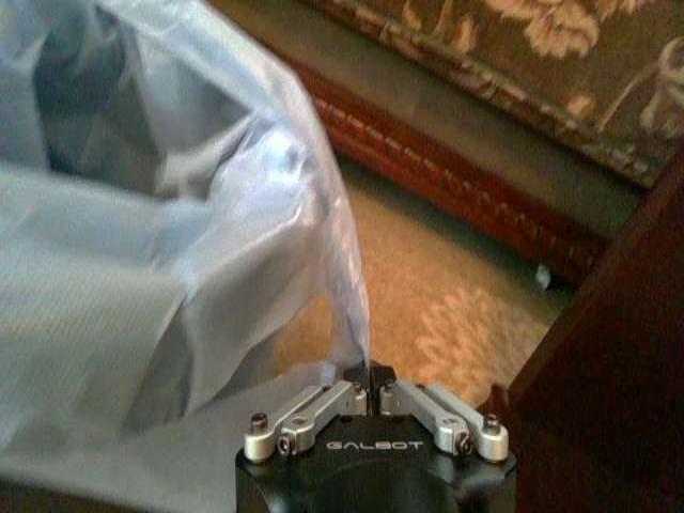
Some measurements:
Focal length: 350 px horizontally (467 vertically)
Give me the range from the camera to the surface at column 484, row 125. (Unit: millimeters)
632 mm
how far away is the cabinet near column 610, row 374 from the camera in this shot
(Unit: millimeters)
358 mm
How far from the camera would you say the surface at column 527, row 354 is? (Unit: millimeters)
621 mm
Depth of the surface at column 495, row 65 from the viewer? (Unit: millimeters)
507 mm
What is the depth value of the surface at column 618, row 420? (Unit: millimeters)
377 mm
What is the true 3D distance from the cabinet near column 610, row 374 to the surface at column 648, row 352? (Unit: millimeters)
36 mm
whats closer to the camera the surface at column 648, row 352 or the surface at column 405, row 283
the surface at column 648, row 352
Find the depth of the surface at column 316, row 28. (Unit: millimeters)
623 mm
